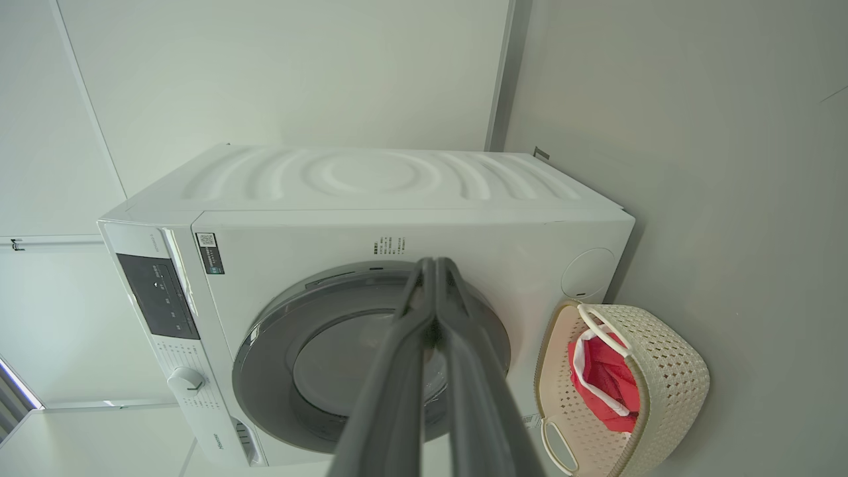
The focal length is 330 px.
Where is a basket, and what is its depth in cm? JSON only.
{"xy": [646, 444], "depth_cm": 37.7}
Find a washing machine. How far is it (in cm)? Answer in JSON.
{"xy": [269, 242], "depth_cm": 42.7}
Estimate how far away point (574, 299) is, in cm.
55.2
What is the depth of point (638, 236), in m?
0.57
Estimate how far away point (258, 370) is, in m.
0.47
